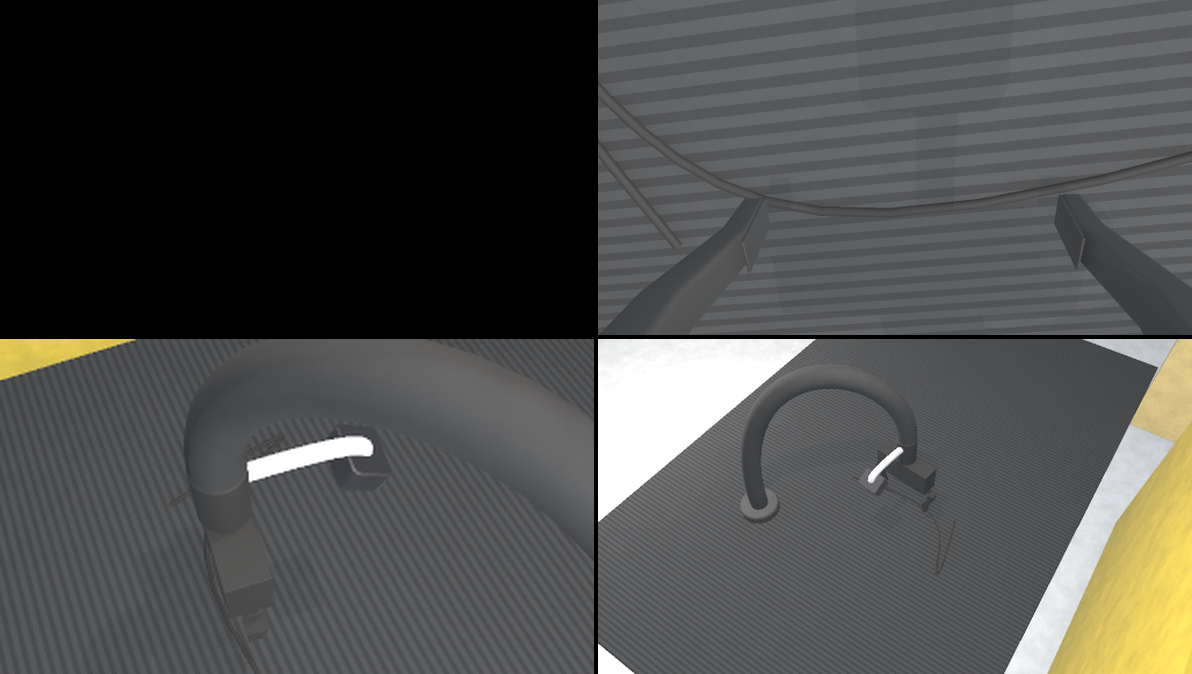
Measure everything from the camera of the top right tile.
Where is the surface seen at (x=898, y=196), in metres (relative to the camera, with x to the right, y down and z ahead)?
(0.002, 0.014, 0.214)

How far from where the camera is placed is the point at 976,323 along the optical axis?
24.9cm

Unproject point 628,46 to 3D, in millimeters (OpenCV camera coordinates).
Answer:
(-108, -49, 186)

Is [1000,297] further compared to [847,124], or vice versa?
[1000,297]

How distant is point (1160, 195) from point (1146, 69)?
0.199ft

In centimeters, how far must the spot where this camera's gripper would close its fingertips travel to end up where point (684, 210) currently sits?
11.8

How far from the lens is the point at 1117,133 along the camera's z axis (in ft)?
0.638

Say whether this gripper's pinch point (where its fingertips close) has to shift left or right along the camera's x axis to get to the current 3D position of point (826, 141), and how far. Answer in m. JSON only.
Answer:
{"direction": "left", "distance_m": 0.036}

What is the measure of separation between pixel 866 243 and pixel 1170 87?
149 millimetres

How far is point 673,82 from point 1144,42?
190 millimetres

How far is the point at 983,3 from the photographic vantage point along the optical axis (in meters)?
0.172

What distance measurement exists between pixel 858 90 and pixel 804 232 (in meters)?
0.079

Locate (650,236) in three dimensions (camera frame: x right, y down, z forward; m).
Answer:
(-0.123, 0.034, 0.231)

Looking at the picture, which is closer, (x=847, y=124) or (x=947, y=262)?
(x=847, y=124)

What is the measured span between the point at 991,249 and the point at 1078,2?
11.7cm

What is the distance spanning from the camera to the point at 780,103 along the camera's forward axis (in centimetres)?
19.5

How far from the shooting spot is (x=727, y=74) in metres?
0.190

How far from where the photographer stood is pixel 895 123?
0.645 feet

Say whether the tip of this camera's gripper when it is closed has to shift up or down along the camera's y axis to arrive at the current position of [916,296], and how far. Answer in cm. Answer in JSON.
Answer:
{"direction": "down", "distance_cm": 5.2}

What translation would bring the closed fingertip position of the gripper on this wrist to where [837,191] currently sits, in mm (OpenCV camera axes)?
(-32, -5, 39)

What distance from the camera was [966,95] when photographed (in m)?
0.190

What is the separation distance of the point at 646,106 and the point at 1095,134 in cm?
19.3

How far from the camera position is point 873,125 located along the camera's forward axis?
19.8 centimetres

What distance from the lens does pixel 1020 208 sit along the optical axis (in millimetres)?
214

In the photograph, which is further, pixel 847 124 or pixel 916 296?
pixel 916 296
